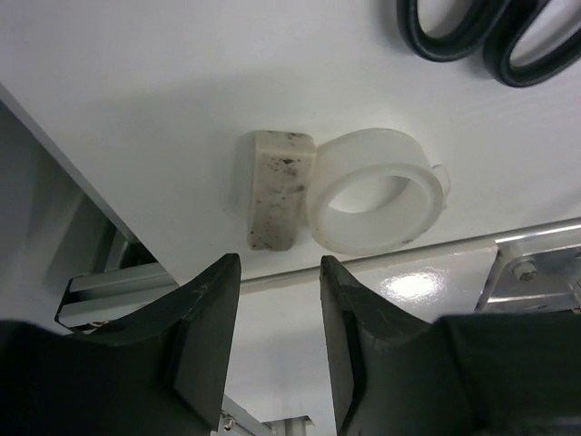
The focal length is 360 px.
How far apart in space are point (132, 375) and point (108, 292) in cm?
17.8

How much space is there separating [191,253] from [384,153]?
0.338 feet

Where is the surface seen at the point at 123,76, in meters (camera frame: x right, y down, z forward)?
(-0.050, -0.043, 0.104)

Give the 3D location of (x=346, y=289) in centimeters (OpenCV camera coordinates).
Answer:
(1.5, 1.9, 10.3)

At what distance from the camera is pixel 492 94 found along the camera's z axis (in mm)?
117

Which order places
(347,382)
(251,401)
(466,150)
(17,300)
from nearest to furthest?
(347,382) < (466,150) < (17,300) < (251,401)

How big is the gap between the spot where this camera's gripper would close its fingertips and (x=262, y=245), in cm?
1.0

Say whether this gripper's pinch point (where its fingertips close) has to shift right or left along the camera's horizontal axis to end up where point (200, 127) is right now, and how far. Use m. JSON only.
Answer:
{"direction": "left", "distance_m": 0.025}

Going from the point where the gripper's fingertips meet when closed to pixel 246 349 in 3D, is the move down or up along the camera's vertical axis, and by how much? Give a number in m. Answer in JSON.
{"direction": "down", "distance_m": 0.071}

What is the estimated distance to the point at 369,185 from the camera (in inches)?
5.58

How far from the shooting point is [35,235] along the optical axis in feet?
0.693

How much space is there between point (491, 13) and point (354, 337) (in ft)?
0.288

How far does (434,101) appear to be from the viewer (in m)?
0.118

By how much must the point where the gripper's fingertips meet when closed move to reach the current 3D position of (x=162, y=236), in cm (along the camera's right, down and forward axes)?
(-5.2, -1.0, 0.9)

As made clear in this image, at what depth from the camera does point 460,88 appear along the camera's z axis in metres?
0.115

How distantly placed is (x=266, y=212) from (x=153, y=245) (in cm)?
6.1

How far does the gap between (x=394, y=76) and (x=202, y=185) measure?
7.9 centimetres

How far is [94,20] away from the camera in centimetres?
9.3

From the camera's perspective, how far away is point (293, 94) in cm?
11.3

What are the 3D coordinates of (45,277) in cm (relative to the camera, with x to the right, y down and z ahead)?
(-15.1, 3.3, 21.4)

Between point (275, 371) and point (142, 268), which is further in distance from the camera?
point (275, 371)

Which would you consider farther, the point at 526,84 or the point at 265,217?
the point at 265,217

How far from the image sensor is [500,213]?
166 millimetres

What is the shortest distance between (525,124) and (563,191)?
52mm

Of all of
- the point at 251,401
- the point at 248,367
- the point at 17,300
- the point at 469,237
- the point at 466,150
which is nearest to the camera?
the point at 466,150

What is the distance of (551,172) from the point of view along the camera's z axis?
0.148m

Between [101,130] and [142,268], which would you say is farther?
[142,268]
